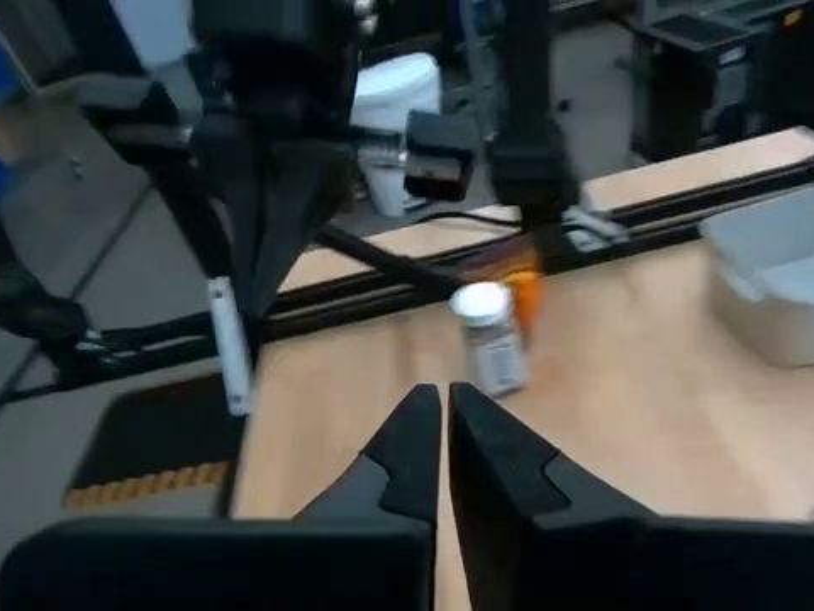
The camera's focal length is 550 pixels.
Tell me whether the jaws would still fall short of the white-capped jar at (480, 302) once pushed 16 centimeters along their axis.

Yes

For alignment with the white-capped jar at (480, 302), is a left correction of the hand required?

No

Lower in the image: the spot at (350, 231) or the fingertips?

The fingertips

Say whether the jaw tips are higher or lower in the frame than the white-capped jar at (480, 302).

Lower

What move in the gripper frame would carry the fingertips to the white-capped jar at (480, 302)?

Right by 6.7 centimeters / down by 10.3 centimeters / forward by 34.3 centimeters

